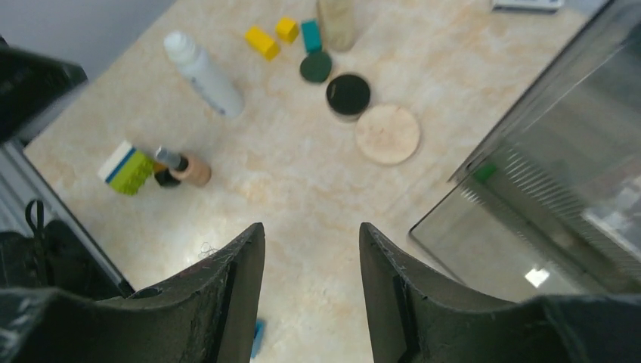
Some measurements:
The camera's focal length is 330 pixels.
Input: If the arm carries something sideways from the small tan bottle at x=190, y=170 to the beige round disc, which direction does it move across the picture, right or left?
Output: right
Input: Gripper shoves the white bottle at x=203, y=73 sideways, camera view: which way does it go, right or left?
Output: left
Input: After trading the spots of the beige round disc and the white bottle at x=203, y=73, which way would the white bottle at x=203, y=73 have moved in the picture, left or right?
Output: right
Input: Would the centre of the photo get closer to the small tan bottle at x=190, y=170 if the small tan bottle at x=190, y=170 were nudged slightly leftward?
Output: no
